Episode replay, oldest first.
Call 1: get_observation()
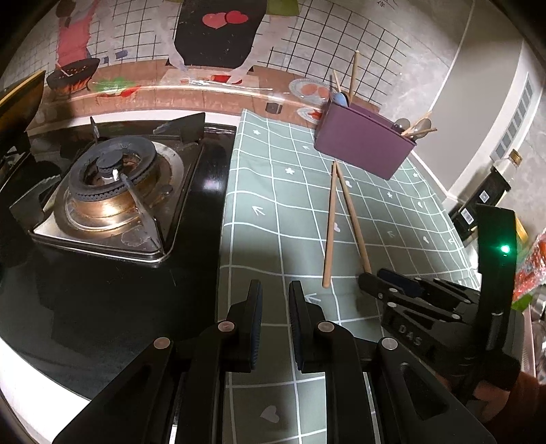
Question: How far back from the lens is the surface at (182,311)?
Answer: Roughly 0.141 meters

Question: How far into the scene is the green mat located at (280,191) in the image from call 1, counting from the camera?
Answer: Roughly 0.264 meters

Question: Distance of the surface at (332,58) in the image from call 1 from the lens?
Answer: Roughly 0.311 meters

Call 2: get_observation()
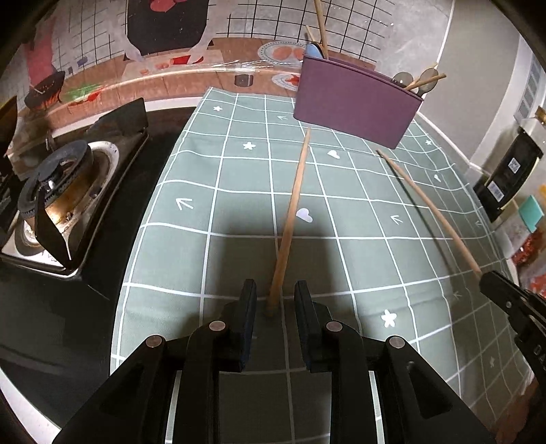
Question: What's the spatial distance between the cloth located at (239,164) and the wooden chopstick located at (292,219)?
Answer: Roughly 0.081 meters

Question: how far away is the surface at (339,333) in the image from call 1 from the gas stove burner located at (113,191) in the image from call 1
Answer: Roughly 0.211 meters

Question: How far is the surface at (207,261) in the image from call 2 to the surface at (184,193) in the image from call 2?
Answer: Roughly 0.064 meters

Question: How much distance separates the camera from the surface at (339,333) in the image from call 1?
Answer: Roughly 0.073 meters

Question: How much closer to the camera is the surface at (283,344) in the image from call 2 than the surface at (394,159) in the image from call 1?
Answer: 0.241 meters

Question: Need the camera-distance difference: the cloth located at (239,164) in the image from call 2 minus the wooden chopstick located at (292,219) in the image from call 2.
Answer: Roughly 0.031 meters

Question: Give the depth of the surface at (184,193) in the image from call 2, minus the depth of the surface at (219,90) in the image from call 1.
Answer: -0.189 meters

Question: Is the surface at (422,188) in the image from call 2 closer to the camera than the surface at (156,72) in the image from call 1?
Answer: Yep

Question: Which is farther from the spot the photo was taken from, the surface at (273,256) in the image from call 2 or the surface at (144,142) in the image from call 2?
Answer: The surface at (144,142) in the image from call 2

